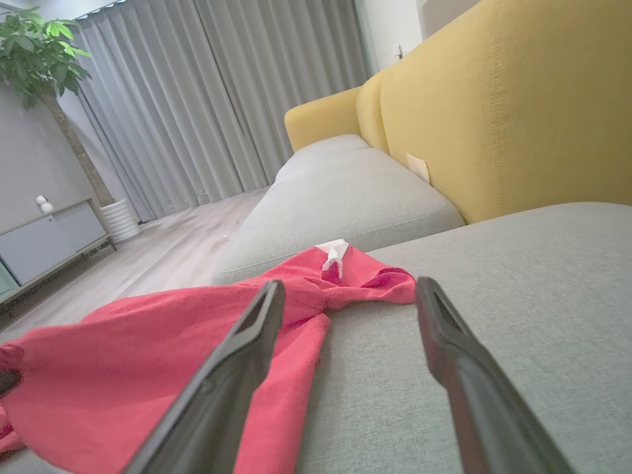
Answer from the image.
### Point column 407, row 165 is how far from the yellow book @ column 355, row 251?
Yellow book not found

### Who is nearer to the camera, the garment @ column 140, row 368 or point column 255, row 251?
The garment @ column 140, row 368

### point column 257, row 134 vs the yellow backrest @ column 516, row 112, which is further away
Point column 257, row 134

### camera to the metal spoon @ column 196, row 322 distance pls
Not in the image

